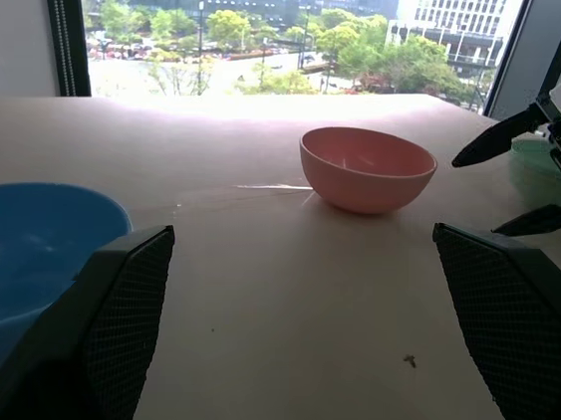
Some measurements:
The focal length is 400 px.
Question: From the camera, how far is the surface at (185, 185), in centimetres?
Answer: 38.7 centimetres

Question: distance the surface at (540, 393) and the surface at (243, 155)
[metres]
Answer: 0.425 metres

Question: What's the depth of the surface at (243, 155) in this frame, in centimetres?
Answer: 47.4 centimetres

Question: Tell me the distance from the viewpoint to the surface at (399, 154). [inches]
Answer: 16.4 inches

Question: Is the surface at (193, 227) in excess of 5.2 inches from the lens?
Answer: yes

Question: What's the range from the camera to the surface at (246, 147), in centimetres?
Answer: 50.2 centimetres

